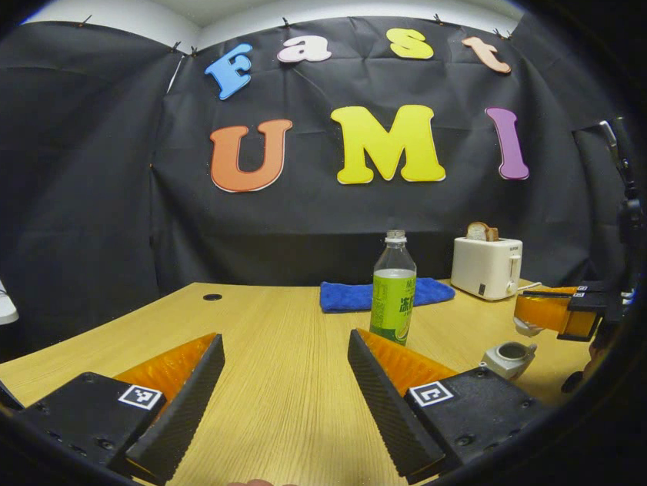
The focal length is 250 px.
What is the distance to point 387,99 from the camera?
677 millimetres

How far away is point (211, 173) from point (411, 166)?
0.638 meters

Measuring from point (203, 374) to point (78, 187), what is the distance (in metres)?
0.823

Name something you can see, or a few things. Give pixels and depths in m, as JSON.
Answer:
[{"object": "table", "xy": [268, 353], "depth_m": 0.324}]

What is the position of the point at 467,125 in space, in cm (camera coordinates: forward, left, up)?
(67.2, -53.5, 45.8)

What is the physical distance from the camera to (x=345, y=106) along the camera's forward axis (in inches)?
26.89

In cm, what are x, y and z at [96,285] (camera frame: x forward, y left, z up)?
(50.6, 68.7, -16.1)

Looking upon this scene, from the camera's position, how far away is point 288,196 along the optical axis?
703mm

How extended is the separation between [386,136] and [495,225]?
0.494m

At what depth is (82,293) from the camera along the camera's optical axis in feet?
1.501

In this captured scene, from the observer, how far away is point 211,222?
2.326ft

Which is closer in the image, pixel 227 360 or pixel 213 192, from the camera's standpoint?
pixel 227 360

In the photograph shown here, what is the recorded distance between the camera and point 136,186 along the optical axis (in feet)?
2.152

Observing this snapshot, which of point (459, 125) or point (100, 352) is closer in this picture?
point (100, 352)

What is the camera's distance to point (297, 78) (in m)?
0.709

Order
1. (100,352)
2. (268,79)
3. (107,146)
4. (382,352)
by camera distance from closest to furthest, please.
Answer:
(382,352) → (100,352) → (107,146) → (268,79)

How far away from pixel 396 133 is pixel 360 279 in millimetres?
522

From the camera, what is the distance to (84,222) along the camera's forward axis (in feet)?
1.574
